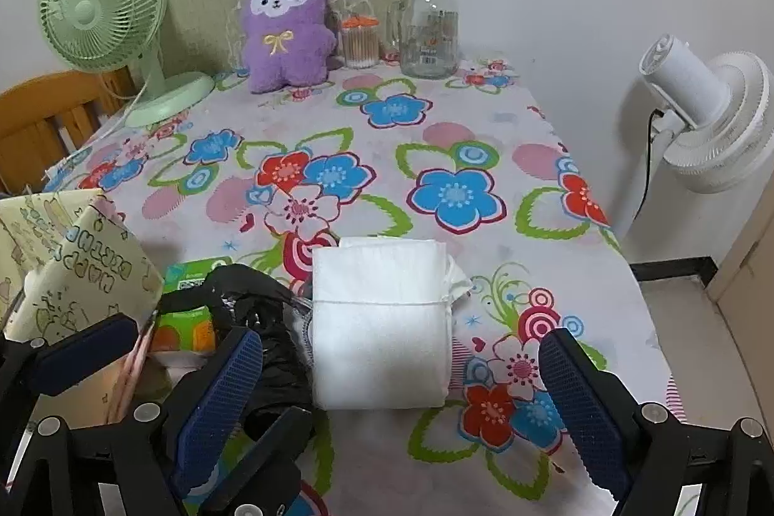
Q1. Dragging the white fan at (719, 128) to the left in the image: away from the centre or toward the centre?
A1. toward the centre

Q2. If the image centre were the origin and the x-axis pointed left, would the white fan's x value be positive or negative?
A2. negative

